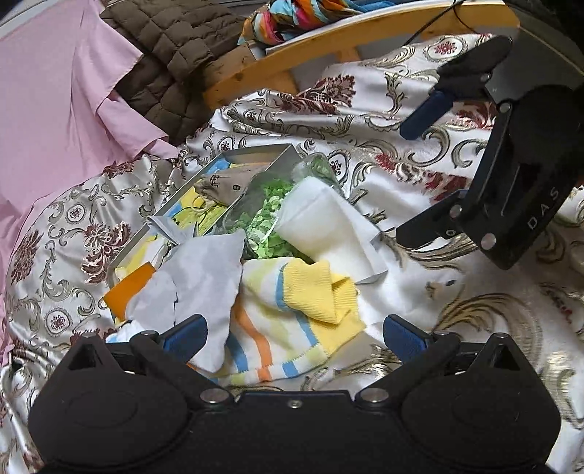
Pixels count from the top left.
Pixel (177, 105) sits 28.0 in from the camera.
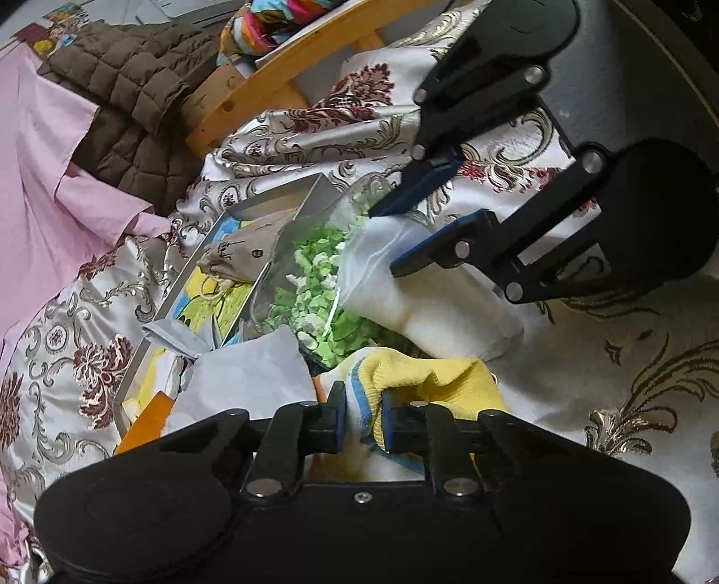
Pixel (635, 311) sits 4.4 in from the camera.
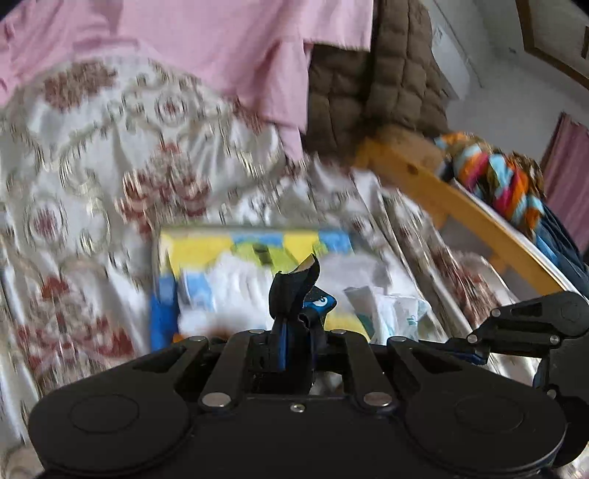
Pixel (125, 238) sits 12.9 in from the camera.
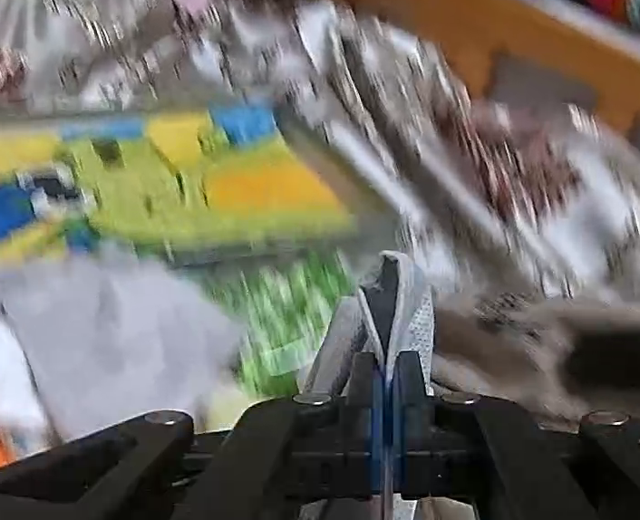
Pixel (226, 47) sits 33.7 in from the camera.
